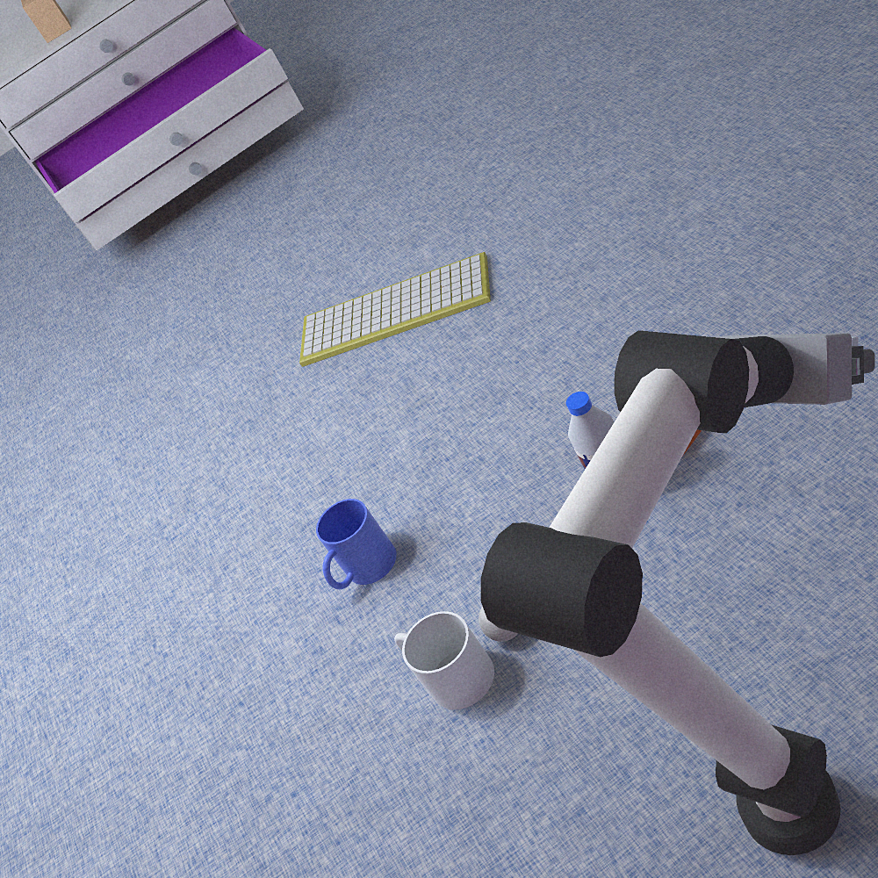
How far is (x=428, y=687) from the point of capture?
4.748 feet

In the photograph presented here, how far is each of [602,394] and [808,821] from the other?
73.4 centimetres

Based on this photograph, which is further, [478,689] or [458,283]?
[458,283]

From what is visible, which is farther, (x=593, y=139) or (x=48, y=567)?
(x=593, y=139)

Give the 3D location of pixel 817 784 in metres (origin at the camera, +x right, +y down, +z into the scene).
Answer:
(0.367, 0.334, 1.148)

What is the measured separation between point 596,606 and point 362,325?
1377 millimetres

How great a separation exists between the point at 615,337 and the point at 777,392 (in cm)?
80.6

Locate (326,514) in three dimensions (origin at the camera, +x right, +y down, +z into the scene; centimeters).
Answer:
(-15.9, 10.6, 166.7)

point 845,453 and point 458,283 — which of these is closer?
point 845,453

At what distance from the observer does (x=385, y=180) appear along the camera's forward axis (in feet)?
7.937

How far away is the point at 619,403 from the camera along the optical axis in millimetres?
957

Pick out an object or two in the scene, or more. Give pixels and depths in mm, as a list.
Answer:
- mug (438, 651): 1516 mm

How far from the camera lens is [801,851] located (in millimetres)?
1177

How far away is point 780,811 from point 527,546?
0.552m

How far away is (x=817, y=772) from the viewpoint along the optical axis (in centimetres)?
114.3

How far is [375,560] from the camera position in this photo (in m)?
1.652

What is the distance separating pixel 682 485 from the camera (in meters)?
1.566

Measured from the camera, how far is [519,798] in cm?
135.4
